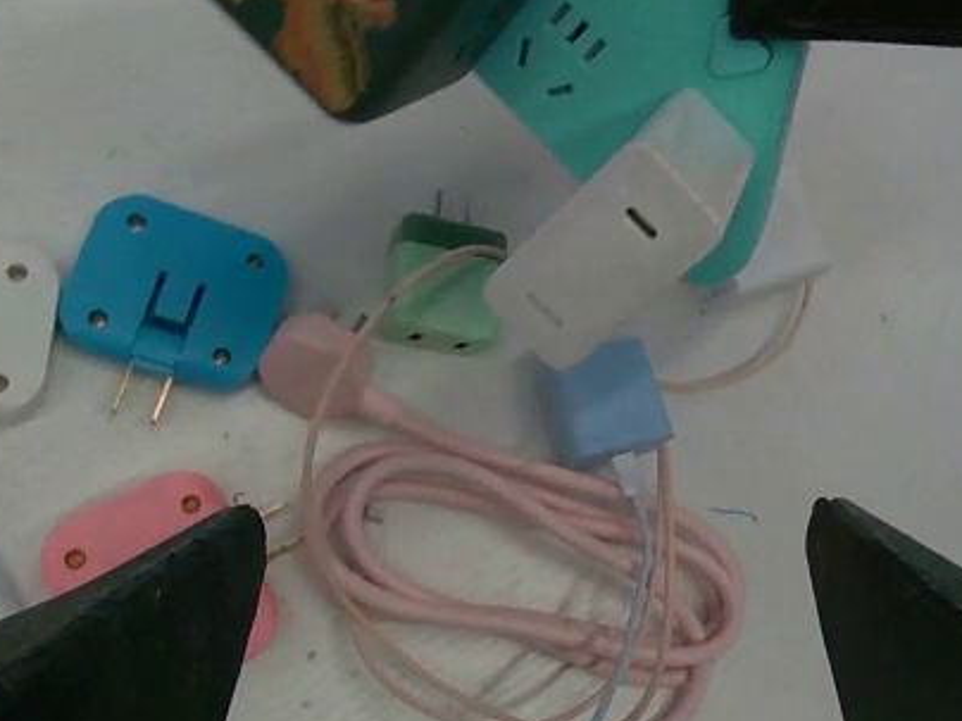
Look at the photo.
Comparing closeness to the camera, which of these claims is accurate: the light blue connector is nearer or the charger is nearer? The charger is nearer.
If a cursor that belongs on the blue plug seen at (175, 291) sat on the charger instead, which way would it be off, left or right? Right.
If the light blue connector were pushed directly away from the blue plug seen at (175, 291), would it move to the right or left in the image? Right.
After rotating the frame by 180°, which direction from the light blue connector, right or left, would you look to find the small green plug seen at (436, 291)? Right.
With y growing downward, would a filter keeping objects whose y is greater than the y of the blue plug seen at (175, 291) keep the light blue connector? Yes.
If a crop box centered on the charger were slid until it was centered on the small green plug seen at (436, 291), would it slide left or right? Left.
